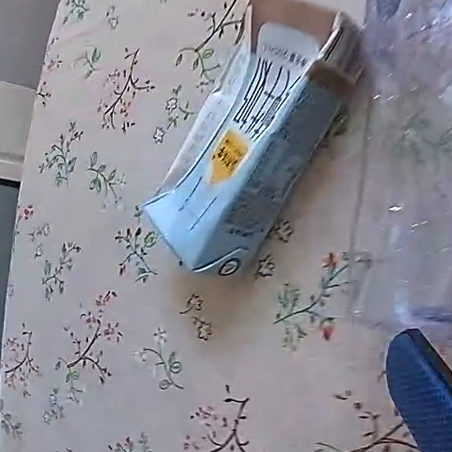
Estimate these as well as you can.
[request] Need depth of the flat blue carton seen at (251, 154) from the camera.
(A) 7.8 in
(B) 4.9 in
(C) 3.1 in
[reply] (A) 7.8 in
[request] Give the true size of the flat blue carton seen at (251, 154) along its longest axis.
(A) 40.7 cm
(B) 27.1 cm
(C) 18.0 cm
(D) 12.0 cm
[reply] (D) 12.0 cm
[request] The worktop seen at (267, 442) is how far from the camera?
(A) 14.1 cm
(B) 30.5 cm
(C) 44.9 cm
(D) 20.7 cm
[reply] (D) 20.7 cm
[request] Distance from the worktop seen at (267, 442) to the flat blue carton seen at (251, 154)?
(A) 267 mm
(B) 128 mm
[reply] (B) 128 mm
